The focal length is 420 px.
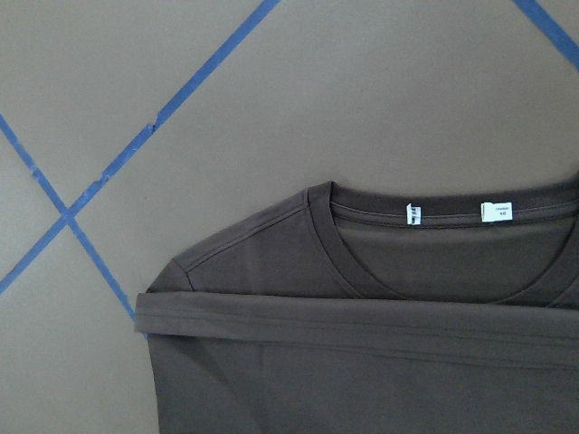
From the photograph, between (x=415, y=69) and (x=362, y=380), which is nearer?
(x=415, y=69)

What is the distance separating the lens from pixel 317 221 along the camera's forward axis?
325 millimetres

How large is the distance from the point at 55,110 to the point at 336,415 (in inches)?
14.51

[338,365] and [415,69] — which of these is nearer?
[415,69]

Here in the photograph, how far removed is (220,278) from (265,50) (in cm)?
19.0

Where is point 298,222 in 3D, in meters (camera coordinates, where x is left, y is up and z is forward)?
(-0.006, -0.006, 0.330)

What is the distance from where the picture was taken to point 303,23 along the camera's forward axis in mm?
319

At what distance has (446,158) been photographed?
0.974 feet

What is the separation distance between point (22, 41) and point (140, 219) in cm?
21.3

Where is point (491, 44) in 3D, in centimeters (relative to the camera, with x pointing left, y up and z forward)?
(-13.6, 11.6, 28.3)

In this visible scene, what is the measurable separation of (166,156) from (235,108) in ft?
0.25

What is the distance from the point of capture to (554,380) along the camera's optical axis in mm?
287

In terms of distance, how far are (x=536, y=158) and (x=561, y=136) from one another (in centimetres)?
2.0

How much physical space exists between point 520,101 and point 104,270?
0.37 meters

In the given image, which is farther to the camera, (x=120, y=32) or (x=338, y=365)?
(x=120, y=32)

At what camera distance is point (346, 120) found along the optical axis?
0.32 m

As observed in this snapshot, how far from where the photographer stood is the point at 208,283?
1.171 ft

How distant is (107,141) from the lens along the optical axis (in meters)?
0.38

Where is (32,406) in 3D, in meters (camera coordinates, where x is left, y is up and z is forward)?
(0.266, -0.196, 0.428)

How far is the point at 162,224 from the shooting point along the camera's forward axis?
36.8 centimetres

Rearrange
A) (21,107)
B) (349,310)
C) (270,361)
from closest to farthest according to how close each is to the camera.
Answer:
(349,310), (270,361), (21,107)

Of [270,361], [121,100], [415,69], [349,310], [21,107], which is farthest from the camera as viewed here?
[21,107]

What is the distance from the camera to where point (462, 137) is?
0.961 ft
